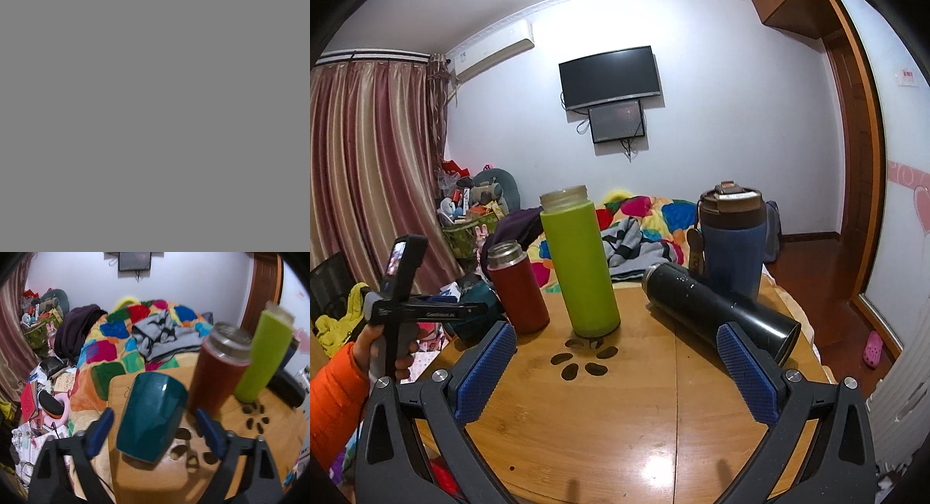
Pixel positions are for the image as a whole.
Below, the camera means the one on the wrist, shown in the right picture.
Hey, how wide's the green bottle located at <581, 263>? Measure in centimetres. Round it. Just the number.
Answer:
6
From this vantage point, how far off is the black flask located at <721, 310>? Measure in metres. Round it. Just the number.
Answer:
0.21
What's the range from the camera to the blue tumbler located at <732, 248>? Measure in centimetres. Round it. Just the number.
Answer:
24
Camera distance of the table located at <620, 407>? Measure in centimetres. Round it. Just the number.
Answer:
19
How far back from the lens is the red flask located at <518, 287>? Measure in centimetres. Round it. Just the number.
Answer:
30
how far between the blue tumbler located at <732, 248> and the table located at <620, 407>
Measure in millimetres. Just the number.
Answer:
199
